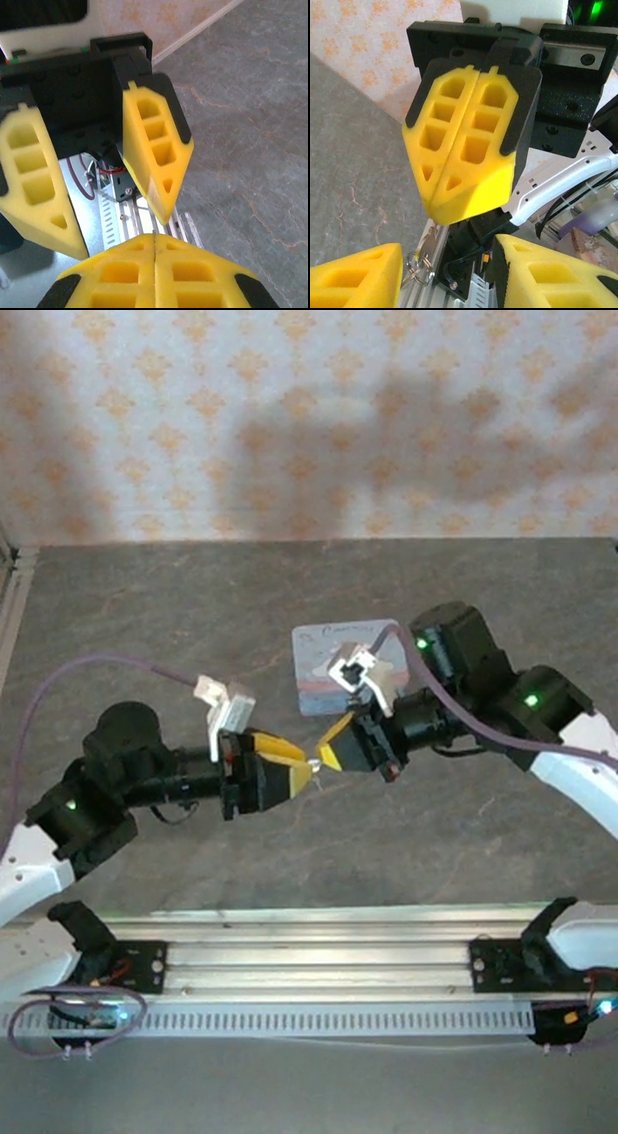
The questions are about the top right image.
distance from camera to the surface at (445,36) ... 126mm
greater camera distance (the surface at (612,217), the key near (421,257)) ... The surface at (612,217)
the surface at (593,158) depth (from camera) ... 396mm
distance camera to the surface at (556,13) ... 121mm
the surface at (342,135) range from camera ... 526mm
